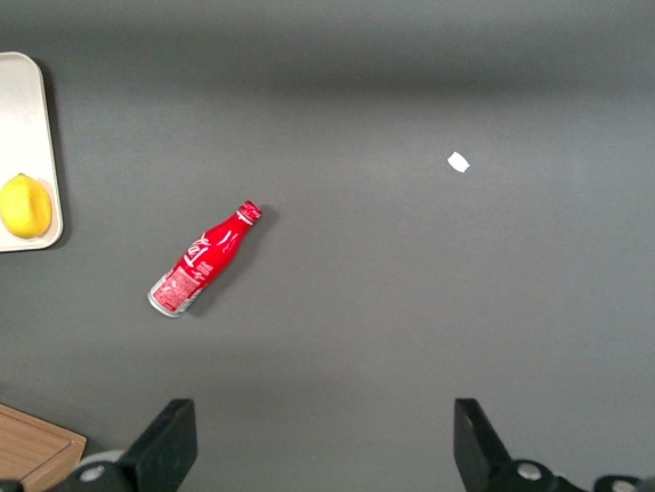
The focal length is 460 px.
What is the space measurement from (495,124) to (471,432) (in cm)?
51.9

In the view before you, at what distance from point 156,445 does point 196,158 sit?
0.51 meters

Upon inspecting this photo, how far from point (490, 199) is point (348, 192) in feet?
0.60

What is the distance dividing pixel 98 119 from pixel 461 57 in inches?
18.04

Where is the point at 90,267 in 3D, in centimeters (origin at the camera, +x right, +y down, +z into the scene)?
(-30.5, 2.8, 60.3)

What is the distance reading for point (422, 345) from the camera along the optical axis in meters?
0.60

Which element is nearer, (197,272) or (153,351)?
(197,272)

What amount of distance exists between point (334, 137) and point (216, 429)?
1.388ft

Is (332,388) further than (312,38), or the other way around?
(332,388)

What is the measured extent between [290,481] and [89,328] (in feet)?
1.11

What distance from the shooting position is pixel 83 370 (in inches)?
24.38

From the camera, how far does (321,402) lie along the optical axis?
0.61m

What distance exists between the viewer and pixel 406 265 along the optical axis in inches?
23.10

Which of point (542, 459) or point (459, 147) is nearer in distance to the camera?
point (459, 147)

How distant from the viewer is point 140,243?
23.53 inches

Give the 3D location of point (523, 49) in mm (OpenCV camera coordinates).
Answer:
(242, -243, 555)

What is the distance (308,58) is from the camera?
22.35 inches

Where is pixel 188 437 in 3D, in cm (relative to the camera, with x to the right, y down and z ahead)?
(-4.2, 5.8, 13.8)

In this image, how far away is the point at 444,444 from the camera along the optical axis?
2.050 ft

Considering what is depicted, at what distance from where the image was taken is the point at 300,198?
58.4 cm

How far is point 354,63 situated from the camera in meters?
0.57
